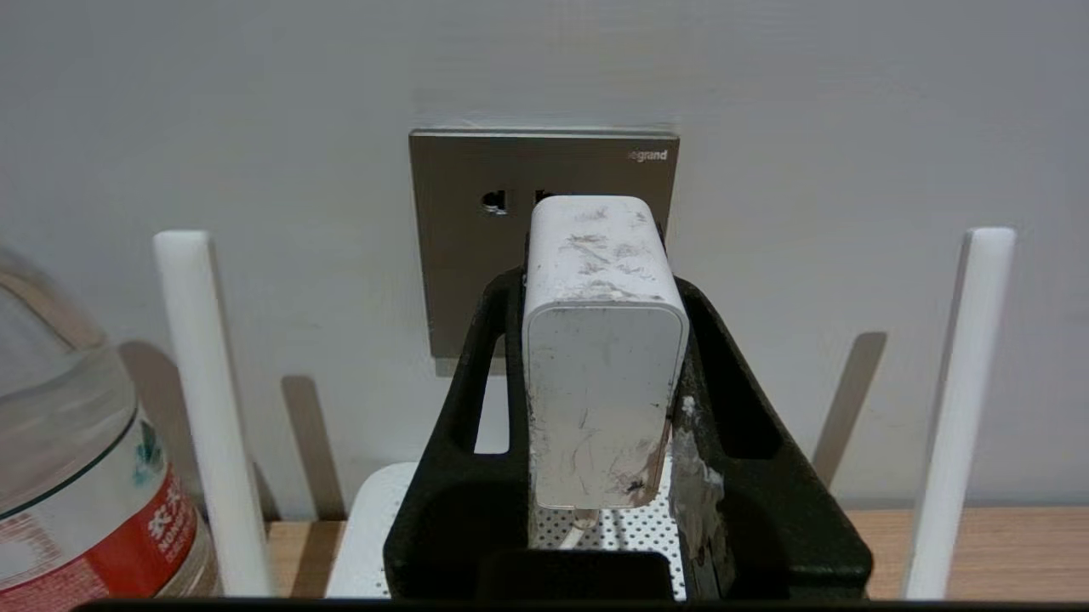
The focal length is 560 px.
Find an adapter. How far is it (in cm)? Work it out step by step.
Pixel: (603, 356)
Opposite edges: (522, 353), (686, 353)
Apparent size = 686 − 522 = 164 px
Actual size ≈ 2.9 cm
Distance = focal length × actual size ÷ apparent size = 560 × 2.9 ÷ 164 = 9.9 cm
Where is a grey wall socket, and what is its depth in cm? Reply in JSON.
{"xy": [469, 263], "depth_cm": 20.3}
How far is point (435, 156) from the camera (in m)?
0.18
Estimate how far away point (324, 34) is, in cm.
17.4
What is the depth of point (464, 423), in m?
0.09
